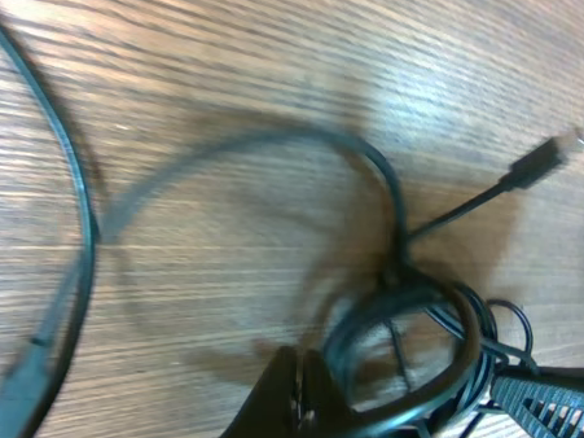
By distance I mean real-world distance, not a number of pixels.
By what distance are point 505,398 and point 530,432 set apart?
17 millimetres

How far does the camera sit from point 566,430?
0.610ft

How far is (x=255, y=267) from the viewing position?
0.149 metres

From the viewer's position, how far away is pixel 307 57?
0.131 meters

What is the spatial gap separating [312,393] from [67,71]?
0.094m

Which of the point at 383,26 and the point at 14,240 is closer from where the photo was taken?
the point at 14,240

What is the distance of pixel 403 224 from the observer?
0.175 meters

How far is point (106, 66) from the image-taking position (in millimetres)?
108

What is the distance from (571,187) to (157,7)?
22.5cm

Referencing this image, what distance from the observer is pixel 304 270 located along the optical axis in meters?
0.159

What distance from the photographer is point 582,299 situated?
27.8cm

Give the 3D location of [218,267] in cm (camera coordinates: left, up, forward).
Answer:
(2.5, -1.6, 14.2)

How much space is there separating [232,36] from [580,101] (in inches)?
7.12

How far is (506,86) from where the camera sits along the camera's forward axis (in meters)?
0.175

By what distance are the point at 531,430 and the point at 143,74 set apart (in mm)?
221

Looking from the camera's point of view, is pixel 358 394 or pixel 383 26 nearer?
pixel 383 26

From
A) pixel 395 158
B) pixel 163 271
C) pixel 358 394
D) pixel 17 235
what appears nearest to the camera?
pixel 17 235

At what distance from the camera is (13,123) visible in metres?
0.103

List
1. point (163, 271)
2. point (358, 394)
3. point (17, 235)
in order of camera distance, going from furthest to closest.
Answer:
point (358, 394) → point (163, 271) → point (17, 235)

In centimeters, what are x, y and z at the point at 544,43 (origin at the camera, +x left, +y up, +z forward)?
(-10.9, 7.6, 17.7)

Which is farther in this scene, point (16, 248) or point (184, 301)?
point (184, 301)

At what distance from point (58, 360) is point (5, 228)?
0.044m

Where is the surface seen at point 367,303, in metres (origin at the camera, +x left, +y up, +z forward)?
(-0.032, -0.036, 0.179)
